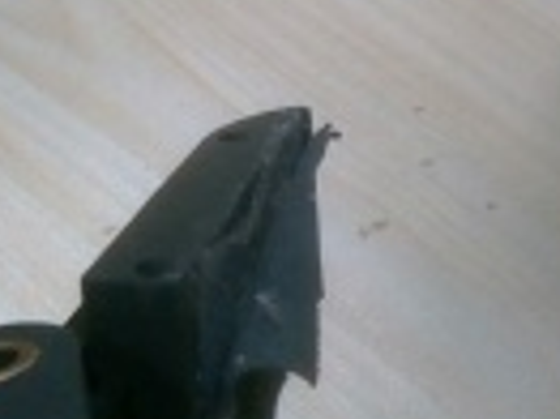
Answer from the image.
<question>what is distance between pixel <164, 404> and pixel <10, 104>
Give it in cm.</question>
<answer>13.0 centimeters</answer>
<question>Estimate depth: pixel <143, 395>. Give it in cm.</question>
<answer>7.3 centimeters</answer>
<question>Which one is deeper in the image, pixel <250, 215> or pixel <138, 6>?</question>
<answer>pixel <138, 6></answer>
